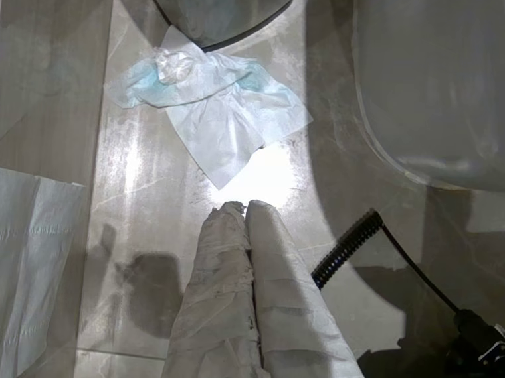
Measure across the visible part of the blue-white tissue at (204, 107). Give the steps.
Physical size ~ 13.7 cm
Endpoints: (180, 136), (245, 58)
Apparent size = sqrt((245 - 180)**2 + (136 - 58)**2) = 102 px
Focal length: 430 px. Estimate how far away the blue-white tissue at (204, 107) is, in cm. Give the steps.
Depth = focal length * physical size / apparent size = 430 * 13.7 / 102 = 57.8 cm
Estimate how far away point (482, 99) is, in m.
0.341
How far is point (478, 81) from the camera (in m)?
0.337
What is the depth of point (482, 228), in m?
0.596
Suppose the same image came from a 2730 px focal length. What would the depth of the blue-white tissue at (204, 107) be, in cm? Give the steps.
Depth = focal length * physical size / apparent size = 2730 * 13.7 / 102 = 366.7 cm
